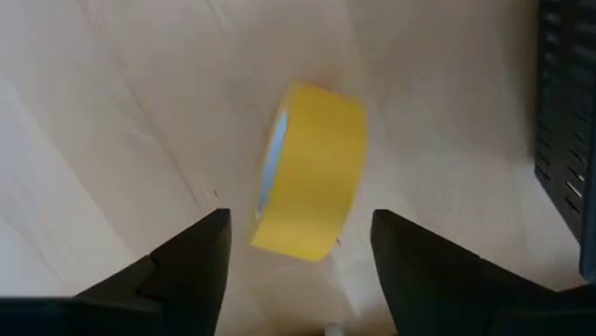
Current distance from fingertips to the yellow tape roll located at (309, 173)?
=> approx. 15mm
